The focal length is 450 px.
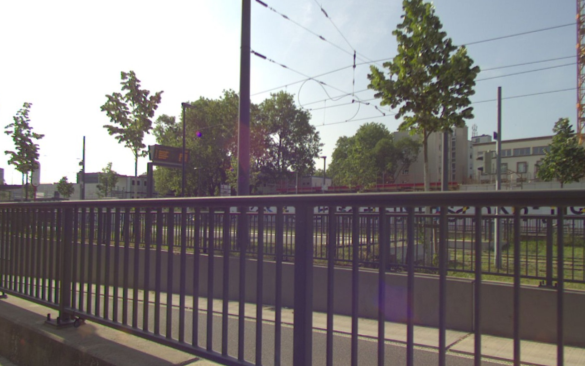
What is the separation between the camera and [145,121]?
1579cm

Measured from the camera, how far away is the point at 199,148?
57851 mm

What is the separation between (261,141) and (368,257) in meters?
63.5

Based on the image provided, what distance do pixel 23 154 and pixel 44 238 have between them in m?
20.5

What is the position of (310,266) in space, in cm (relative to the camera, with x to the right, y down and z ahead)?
(33, 158, 874)

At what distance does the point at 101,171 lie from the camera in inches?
1810

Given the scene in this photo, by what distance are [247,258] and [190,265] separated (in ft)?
5.65

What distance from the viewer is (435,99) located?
347 inches

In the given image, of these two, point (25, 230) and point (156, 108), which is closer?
point (25, 230)

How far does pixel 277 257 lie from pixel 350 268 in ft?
7.25

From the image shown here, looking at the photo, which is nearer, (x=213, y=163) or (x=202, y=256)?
(x=202, y=256)

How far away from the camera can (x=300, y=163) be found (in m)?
76.5

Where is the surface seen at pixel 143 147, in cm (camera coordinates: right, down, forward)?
(-536, -123, 1595)

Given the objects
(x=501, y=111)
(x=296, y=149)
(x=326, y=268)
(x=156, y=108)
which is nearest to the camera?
(x=326, y=268)

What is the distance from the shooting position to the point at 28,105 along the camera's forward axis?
21.9 metres

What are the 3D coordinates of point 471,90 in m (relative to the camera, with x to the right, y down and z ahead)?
(3.44, -1.71, 9.03)

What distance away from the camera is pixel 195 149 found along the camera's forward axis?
57.7 meters

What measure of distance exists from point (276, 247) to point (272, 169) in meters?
58.7

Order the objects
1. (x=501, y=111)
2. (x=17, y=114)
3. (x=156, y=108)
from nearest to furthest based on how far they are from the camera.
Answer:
(x=501, y=111) → (x=156, y=108) → (x=17, y=114)

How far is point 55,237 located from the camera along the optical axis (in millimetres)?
3562

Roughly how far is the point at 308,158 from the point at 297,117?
657 centimetres

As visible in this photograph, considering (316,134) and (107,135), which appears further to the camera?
(316,134)

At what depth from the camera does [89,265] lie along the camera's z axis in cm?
1414
